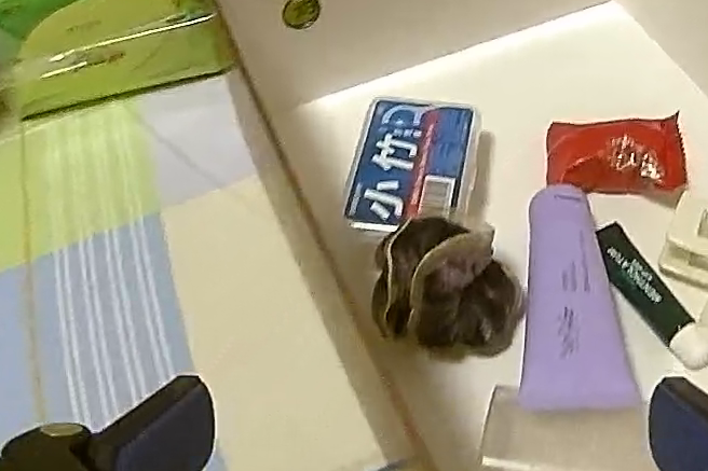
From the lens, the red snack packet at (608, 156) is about 37.5 cm away.
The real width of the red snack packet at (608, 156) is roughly 3.4 cm.
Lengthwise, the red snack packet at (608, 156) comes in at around 6.7 cm.
